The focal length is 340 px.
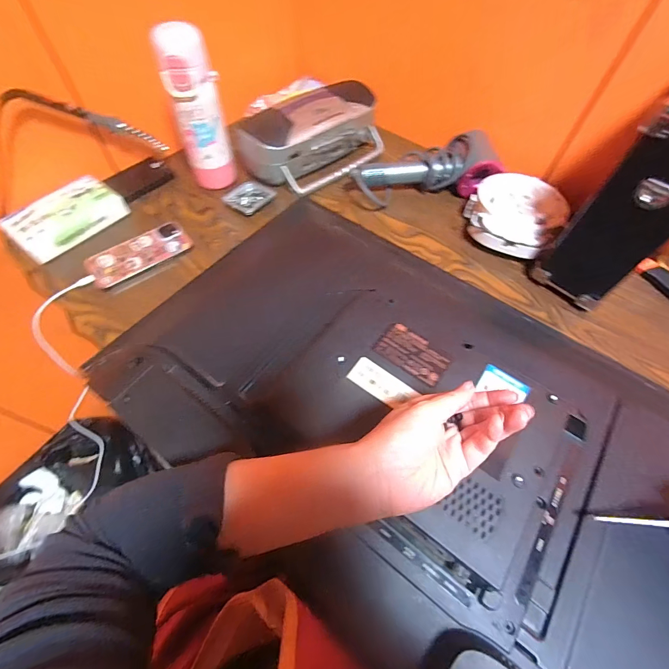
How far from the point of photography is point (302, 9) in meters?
0.73

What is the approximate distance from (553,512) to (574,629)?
3.45 inches

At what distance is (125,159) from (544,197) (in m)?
0.70

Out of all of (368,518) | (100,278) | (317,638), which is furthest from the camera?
(100,278)

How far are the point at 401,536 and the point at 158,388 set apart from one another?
275 mm

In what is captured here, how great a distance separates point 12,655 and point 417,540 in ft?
0.88

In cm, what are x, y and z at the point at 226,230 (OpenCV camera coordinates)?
(-17.5, -16.9, 55.3)

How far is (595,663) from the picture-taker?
0.904 ft

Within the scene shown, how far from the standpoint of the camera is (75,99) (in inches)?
19.18

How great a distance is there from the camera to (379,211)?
60.0cm

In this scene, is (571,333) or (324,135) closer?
(571,333)

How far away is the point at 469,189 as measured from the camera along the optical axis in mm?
592

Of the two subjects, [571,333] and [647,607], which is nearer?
[647,607]

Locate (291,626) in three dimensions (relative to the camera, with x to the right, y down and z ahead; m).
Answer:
(-0.032, 0.214, 0.249)

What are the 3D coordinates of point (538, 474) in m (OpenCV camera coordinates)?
(0.188, 0.129, 0.314)

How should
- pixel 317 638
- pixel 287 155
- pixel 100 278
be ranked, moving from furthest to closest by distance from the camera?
pixel 287 155 → pixel 100 278 → pixel 317 638

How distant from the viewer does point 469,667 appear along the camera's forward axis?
0.24 m

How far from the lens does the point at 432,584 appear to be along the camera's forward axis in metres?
0.29

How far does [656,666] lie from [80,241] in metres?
0.80

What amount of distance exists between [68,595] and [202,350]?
251 millimetres

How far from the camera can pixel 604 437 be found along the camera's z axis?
363mm

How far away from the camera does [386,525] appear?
0.31 metres

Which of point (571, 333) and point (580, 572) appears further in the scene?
point (571, 333)
